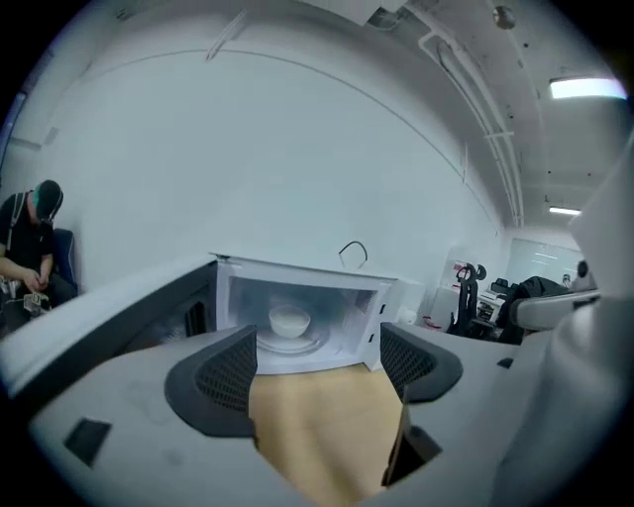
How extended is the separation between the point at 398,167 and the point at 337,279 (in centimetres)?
103.9

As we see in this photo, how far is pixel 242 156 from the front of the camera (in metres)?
0.577

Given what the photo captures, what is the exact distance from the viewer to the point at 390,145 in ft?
2.714

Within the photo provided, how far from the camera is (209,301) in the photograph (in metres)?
0.150

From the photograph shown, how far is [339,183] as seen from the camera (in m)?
0.758

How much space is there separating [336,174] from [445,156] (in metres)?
1.273

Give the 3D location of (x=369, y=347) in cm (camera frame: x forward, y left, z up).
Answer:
(29.9, -11.5, -21.6)

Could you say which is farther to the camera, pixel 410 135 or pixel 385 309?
pixel 410 135

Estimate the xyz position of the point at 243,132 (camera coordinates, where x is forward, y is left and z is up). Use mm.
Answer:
(551, 357, 572)

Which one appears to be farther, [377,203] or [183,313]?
[377,203]

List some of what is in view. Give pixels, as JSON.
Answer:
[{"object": "white bowl", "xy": [291, 319]}]

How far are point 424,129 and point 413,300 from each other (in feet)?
5.010

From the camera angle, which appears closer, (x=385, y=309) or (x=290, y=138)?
(x=385, y=309)

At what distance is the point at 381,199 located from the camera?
0.854 meters

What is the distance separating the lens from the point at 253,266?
0.605 ft

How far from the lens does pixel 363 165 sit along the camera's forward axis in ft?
2.582

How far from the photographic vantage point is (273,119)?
58.2cm

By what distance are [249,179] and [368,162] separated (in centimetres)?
67.3
